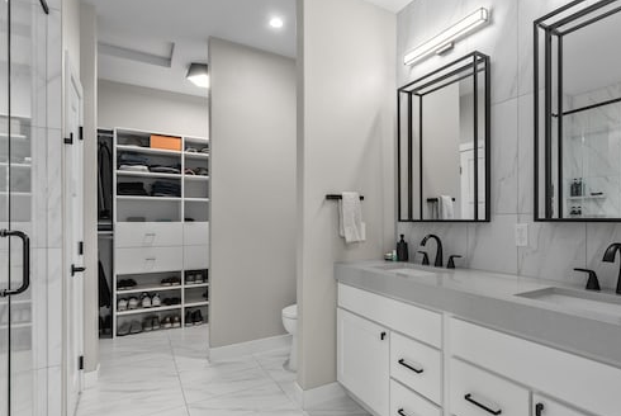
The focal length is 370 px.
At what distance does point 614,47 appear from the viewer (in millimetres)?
1515

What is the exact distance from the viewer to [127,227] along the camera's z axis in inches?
158

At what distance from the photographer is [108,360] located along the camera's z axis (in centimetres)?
322

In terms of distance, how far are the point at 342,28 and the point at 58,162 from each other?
76.2 inches

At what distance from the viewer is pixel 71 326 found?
2368 millimetres

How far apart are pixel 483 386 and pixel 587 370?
16.2 inches

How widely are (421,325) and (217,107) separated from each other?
98.6 inches

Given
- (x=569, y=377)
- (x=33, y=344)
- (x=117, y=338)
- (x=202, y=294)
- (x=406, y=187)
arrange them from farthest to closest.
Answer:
(x=202, y=294), (x=117, y=338), (x=406, y=187), (x=33, y=344), (x=569, y=377)

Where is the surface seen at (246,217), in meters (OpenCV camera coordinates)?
(-0.57, 0.09, 3.38)

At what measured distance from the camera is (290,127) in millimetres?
3615

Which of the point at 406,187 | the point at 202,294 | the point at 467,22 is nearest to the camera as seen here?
the point at 467,22

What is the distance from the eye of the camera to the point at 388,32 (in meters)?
2.84

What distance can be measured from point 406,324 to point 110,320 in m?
3.49

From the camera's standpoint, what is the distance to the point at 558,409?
107 cm

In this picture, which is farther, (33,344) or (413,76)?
(413,76)

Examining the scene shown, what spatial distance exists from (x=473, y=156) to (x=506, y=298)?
3.56 ft

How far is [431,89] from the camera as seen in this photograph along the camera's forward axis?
250cm

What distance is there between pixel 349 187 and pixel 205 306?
2.85 m

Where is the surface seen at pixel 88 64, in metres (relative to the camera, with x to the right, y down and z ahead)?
(-1.62, -1.05, 2.85)

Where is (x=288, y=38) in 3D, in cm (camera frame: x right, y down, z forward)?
(-18, -149, 334)

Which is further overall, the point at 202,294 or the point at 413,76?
the point at 202,294

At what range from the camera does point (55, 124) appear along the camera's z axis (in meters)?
2.01

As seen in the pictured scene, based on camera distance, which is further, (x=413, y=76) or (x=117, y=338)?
(x=117, y=338)
